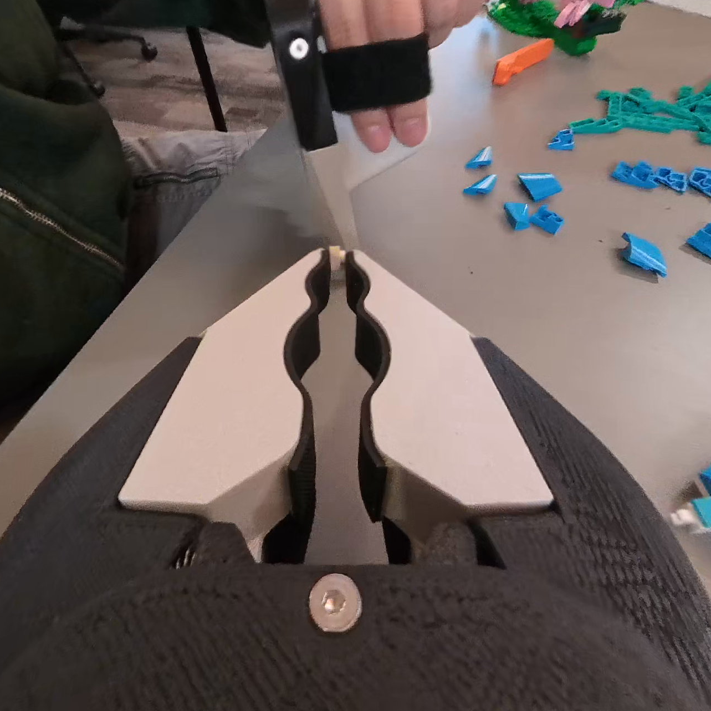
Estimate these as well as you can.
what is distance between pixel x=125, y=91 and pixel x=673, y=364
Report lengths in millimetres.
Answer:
2234 mm
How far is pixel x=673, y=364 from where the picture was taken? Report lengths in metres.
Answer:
0.196 m
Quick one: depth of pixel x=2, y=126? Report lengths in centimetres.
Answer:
20.5 cm
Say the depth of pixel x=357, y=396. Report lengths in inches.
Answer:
7.5 in
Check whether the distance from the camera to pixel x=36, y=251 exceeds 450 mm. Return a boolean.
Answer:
False
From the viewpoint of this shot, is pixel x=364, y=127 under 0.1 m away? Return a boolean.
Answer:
False
